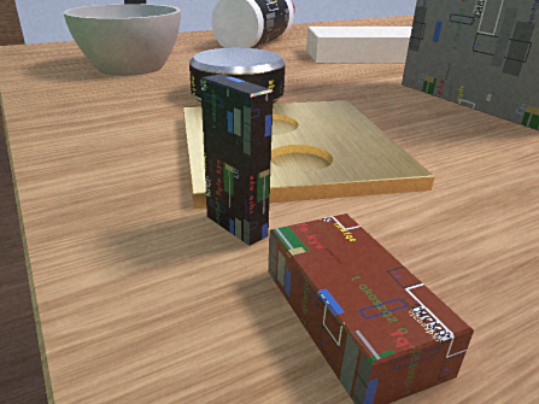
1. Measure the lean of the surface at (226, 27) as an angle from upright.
0 deg
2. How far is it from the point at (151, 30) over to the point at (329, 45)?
206 millimeters
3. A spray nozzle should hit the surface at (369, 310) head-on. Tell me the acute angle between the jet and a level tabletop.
90 deg
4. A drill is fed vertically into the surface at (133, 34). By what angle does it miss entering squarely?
76 deg
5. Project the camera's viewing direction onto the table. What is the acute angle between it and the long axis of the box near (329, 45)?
84 deg
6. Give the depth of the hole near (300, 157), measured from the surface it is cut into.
6 millimeters
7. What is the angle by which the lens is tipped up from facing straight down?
60 deg
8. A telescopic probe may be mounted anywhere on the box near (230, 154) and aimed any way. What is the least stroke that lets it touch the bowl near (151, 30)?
270 millimeters
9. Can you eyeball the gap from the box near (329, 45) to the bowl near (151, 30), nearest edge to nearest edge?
156 millimeters
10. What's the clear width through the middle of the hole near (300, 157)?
39 millimeters
